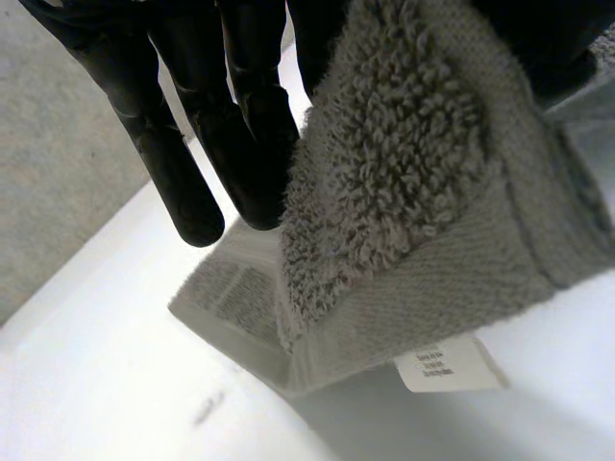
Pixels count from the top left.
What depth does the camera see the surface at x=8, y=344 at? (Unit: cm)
58.2
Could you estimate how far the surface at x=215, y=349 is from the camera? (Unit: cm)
29.9
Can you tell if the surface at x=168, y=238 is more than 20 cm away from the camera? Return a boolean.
true
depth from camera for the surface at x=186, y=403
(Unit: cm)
27.6
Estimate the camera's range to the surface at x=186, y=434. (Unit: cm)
25.7
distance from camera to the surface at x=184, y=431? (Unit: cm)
26.0
